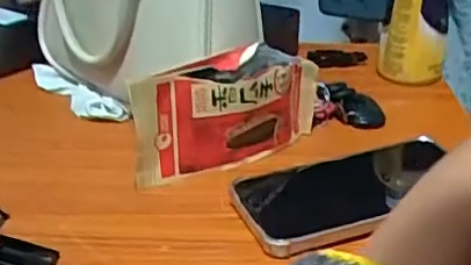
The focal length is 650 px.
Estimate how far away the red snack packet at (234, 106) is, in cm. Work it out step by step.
Edges: (135, 134), (317, 78)
Actual size ≈ 14.4 cm
Size in the image = √((317 - 135)² + (134 - 78)²) = 190 px
Depth = focal length · actual size / size in the image = 650 · 14.4 / 190 = 49.3 cm
